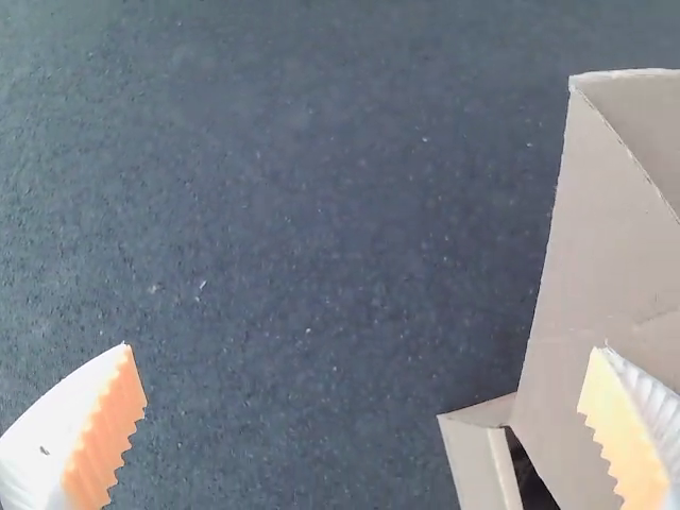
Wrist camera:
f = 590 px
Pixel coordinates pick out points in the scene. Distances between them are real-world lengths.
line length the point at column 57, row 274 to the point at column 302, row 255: 13.2 centimetres
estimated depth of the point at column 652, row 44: 33.8 centimetres
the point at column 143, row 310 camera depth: 26.9 centimetres
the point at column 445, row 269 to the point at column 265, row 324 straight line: 9.2 centimetres
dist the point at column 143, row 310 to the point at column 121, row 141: 9.4 centimetres
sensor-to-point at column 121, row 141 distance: 28.7 centimetres
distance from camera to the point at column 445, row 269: 28.8 centimetres
